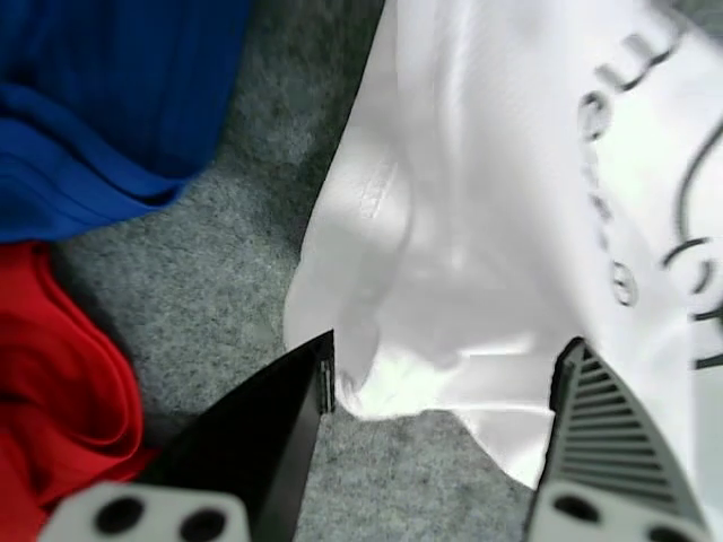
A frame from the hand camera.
Q1. How far away does the surface at (433, 421) sit from the point where this was shot? A rough figure will do. Spell it out.
A1. eighteen centimetres

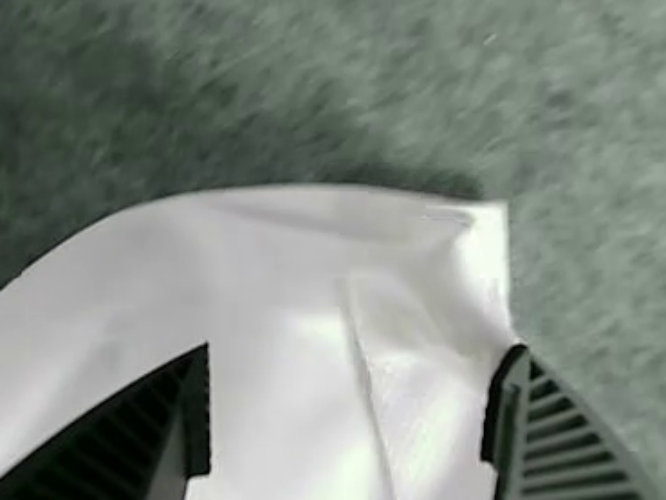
Q2. How far away does the surface at (567, 437) sit from the point where this was shot? A rough figure will do. Spell it out.
A2. eleven centimetres

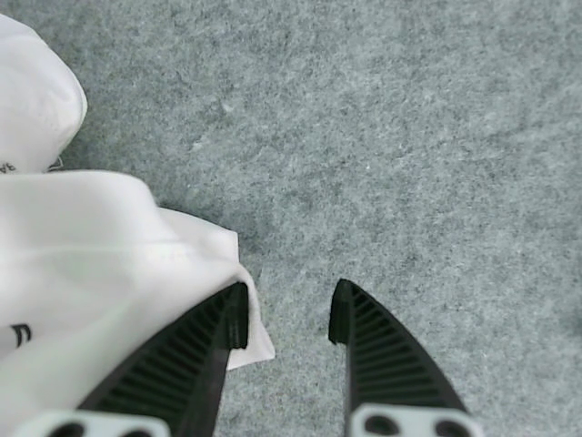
Q3. How far away does the surface at (199, 400) sit from the point where this was shot? A rough figure will do. Spell it out.
A3. nine centimetres

